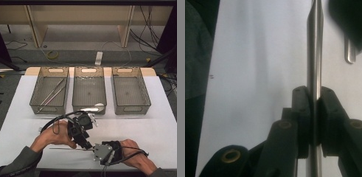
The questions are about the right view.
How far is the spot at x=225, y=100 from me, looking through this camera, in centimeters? about 12.2cm
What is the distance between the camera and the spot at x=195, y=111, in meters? about 0.156m
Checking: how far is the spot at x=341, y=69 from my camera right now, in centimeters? about 16.1cm
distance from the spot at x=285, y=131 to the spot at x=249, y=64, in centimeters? about 8.2cm
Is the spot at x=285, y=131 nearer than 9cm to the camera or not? yes
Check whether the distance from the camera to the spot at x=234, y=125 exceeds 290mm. no
